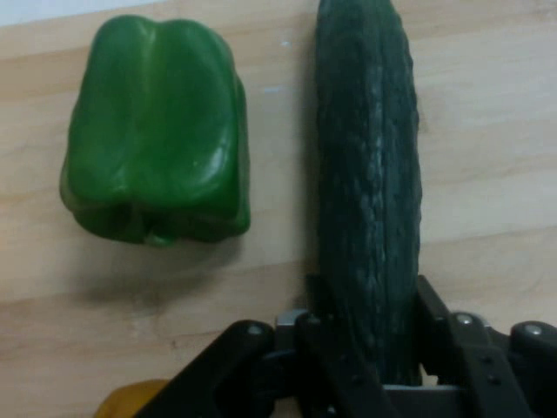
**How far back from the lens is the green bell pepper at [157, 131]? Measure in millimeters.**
170

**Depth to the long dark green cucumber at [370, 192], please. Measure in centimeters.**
15.8

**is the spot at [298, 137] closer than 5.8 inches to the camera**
no

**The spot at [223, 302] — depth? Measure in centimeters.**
21.2

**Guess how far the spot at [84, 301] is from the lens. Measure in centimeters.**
21.6

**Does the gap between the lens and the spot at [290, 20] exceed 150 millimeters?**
yes

